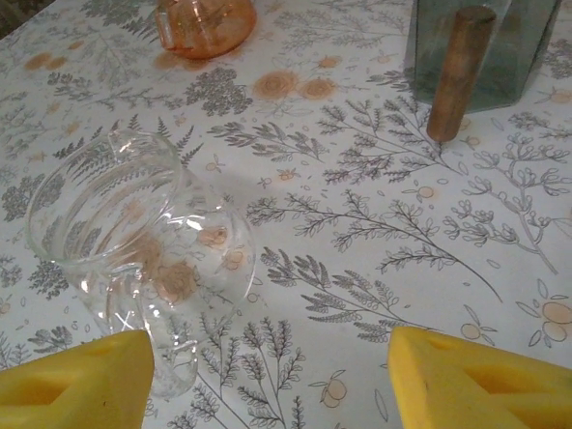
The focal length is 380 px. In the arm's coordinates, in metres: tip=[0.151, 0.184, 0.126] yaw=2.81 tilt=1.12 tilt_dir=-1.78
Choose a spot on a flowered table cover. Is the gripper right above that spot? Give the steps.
Flowered table cover: pixel (386, 227)
Where the gripper would land: (328, 419)
Gap right in the image ≈ 0.048 m
Gap up in the image ≈ 0.103 m
Image right, in the arm's axes = (cos(yaw), sin(yaw)) = (cos(2.81), sin(2.81)) = (-0.946, 0.326)
Image up, in the arm's axes = (-sin(yaw), cos(yaw)) = (-0.326, -0.946)
Move = gap right × image right + gap up × image up = 0.048 × (-0.946, 0.326) + 0.103 × (-0.326, -0.946) = (-0.079, -0.082) m
Target = tip + move = (0.151, 0.184) + (-0.079, -0.082) = (0.072, 0.102) m
Length of the move = √((-0.079)² + (-0.082)²) = 0.114 m
Lined up (within 0.02 m)? 0.114 ≥ 0.02, so no
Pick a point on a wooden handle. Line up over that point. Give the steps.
Wooden handle: pixel (473, 21)
Where the gripper would land: (328, 419)
Gap right in the image ≈ 0.104 m
Gap up in the image ≈ 0.156 m
Image right, in the arm's axes = (cos(yaw), sin(yaw)) = (cos(2.81), sin(2.81)) = (-0.946, 0.326)
Image up, in the arm's axes = (-sin(yaw), cos(yaw)) = (-0.326, -0.946)
Move = gap right × image right + gap up × image up = 0.104 × (-0.946, 0.326) + 0.156 × (-0.326, -0.946) = (-0.149, -0.114) m
Target = tip + move = (0.151, 0.184) + (-0.149, -0.114) = (0.002, 0.070) m
Length of the move = √((-0.149)² + (-0.114)²) = 0.188 m
Already lined up (within 0.02 m)? 0.188 ≥ 0.02, so no
